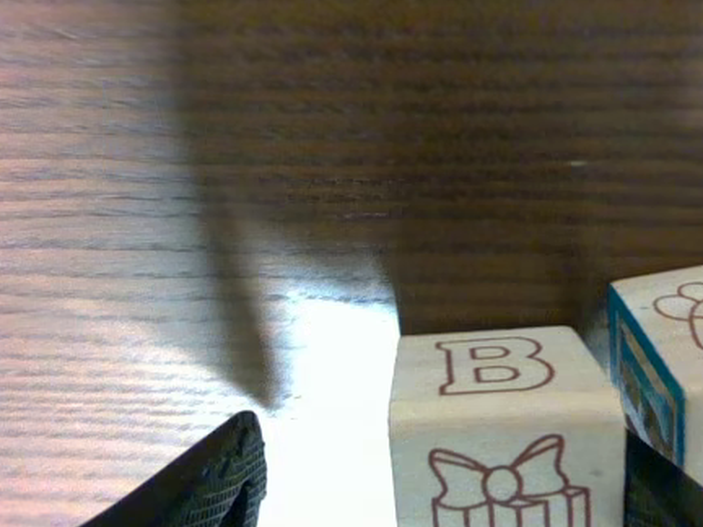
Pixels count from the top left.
The real-world distance between the spot at pixel (150,420) and the spot at pixel (651,344) is approximately 9.3cm.
Measured from the camera, the closer of the spot at pixel (59,106) and the spot at pixel (150,420) is the spot at pixel (59,106).
The depth of the spot at pixel (443,303) is 9.2cm.
From the lens, the spot at pixel (85,135) is about 8.6cm away.
Comparing the spot at pixel (443,90) and the spot at pixel (310,335), the smaller distance from the camera belongs to the spot at pixel (443,90).
In the real scene, the spot at pixel (310,335) and the spot at pixel (85,135) are separated by 4.8cm, point to point.
Relative to the camera, the spot at pixel (651,344) sits at a depth of 7.0cm.
